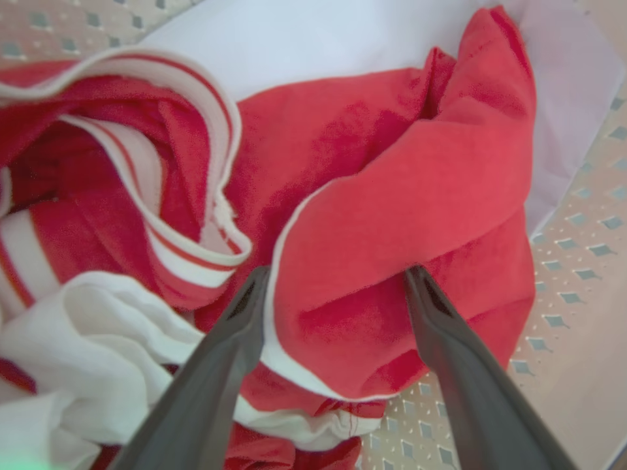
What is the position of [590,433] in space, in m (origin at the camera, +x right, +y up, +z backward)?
(0.089, -0.064, -0.091)

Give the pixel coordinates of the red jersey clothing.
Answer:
[409, 183]

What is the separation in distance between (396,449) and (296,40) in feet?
0.657

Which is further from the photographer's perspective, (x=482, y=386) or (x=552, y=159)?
(x=552, y=159)

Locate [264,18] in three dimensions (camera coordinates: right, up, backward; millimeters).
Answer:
(-23, 101, -152)

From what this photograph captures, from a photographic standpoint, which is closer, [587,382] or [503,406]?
[503,406]

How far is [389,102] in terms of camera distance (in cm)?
13.7

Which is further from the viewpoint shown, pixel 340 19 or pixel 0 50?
pixel 340 19

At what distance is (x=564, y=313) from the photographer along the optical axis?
0.119 metres

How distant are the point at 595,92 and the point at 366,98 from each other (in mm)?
90

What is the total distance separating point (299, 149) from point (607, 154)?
0.126 m

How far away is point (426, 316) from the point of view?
8.2cm

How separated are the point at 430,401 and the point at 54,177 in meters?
0.187

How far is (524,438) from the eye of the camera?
0.171ft

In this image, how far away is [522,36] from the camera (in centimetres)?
12.4

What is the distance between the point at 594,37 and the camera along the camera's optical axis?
0.108 metres

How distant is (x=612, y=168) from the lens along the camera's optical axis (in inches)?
4.71

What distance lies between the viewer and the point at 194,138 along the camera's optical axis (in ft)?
0.409
